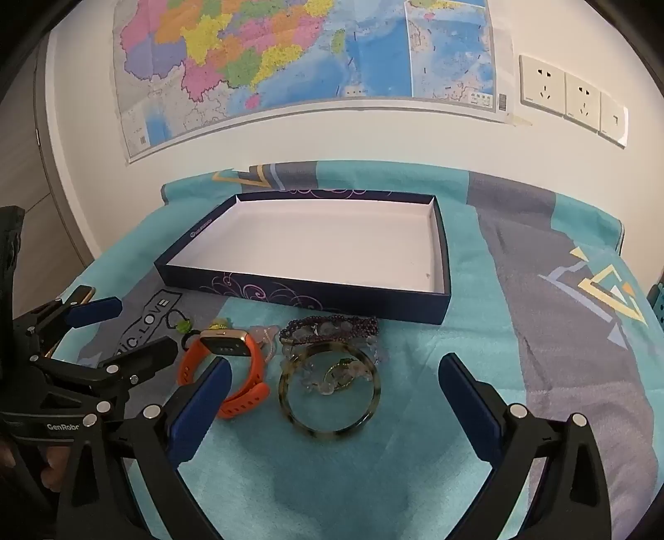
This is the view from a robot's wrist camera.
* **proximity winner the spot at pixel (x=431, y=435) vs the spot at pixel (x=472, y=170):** The spot at pixel (x=431, y=435).
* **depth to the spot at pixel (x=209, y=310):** 22 cm.
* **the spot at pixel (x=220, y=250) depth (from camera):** 29 cm.
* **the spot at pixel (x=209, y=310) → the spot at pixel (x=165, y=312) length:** 6 cm.
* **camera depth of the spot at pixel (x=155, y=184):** 55 cm.
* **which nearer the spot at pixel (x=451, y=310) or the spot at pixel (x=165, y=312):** The spot at pixel (x=451, y=310).
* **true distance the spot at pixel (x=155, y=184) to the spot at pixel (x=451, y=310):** 77 cm.
